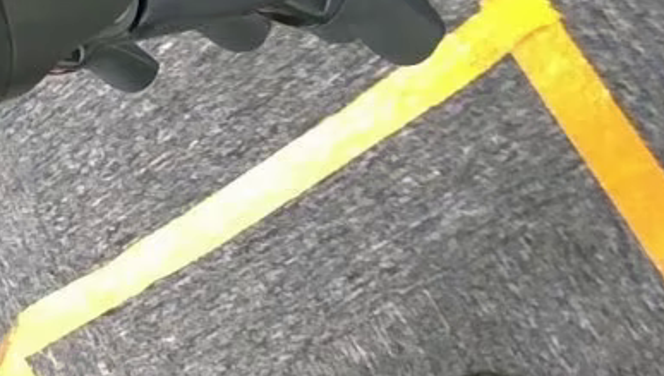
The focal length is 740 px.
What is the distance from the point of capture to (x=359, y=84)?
0.23 metres

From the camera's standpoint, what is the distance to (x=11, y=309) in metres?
0.27

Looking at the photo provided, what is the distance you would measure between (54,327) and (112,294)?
0.03m

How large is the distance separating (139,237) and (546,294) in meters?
0.13

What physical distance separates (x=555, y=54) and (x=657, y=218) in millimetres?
55

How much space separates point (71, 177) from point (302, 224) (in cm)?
8.7

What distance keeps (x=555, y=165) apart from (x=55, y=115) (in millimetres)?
168

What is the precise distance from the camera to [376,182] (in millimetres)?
234

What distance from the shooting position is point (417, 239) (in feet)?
0.76

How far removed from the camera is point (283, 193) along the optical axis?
0.791 feet

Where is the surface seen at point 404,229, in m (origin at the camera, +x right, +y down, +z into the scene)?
(0.022, 0.013, 0.233)

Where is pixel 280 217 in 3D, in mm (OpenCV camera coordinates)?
(-17, 10, 242)

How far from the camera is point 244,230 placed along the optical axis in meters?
0.24

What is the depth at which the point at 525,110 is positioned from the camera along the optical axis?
0.22 metres

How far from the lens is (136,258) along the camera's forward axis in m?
0.25

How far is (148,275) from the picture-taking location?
0.25 m

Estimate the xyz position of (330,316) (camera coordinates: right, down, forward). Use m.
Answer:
(-0.001, 0.042, 0.240)

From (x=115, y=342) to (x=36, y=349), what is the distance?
3.4cm
